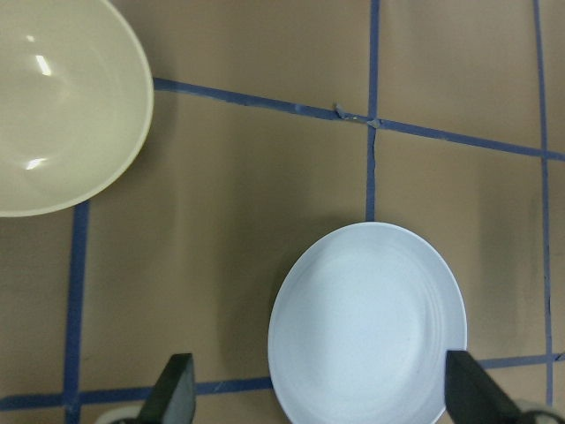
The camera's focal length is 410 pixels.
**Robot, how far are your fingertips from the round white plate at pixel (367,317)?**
~23.0 cm

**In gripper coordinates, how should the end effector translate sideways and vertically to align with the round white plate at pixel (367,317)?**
right 6.2 cm, down 6.3 cm

